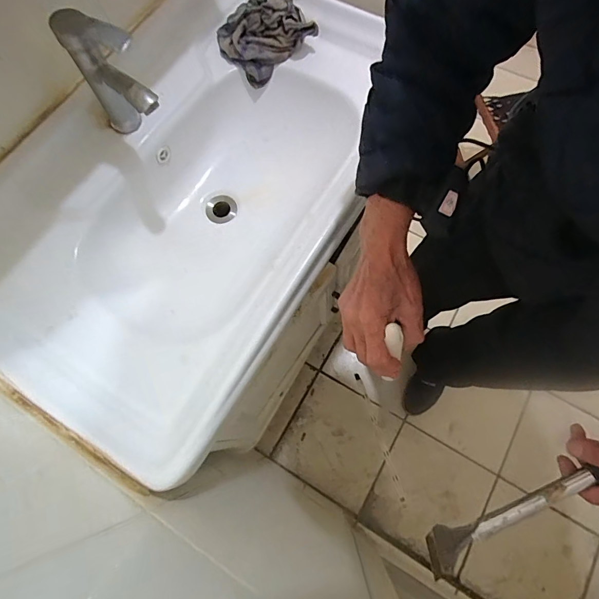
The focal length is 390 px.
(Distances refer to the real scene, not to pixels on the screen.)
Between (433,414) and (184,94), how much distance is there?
107.8 centimetres

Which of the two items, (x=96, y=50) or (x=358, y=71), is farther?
(x=358, y=71)

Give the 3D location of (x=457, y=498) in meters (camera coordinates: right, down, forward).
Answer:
(0.458, 0.571, 1.127)

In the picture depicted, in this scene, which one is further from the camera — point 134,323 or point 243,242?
point 243,242

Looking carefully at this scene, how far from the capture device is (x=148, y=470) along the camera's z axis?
0.46 m

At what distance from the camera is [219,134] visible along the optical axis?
0.72 meters

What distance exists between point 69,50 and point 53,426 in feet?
1.51

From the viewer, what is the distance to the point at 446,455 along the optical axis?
3.841 feet

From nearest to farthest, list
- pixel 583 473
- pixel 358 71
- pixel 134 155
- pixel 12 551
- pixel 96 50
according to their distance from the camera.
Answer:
pixel 12 551 → pixel 583 473 → pixel 96 50 → pixel 134 155 → pixel 358 71

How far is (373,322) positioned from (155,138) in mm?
505

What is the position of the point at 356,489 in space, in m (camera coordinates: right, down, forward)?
(0.167, 0.552, 1.151)

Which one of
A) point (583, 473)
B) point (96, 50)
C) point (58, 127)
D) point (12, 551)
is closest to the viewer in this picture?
point (12, 551)

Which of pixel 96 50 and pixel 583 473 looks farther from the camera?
pixel 96 50

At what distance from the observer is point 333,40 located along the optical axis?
69.7 cm

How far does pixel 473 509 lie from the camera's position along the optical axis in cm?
111.1

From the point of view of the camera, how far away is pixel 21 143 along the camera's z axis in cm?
56.7

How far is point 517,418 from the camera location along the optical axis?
115.7cm

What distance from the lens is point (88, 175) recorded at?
60.8cm

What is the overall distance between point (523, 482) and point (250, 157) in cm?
114.1

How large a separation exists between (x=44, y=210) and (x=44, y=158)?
0.08 meters

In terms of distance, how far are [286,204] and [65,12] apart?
1.423 ft

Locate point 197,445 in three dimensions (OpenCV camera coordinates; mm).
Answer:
(-119, 171, 470)

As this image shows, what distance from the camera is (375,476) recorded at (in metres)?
1.16
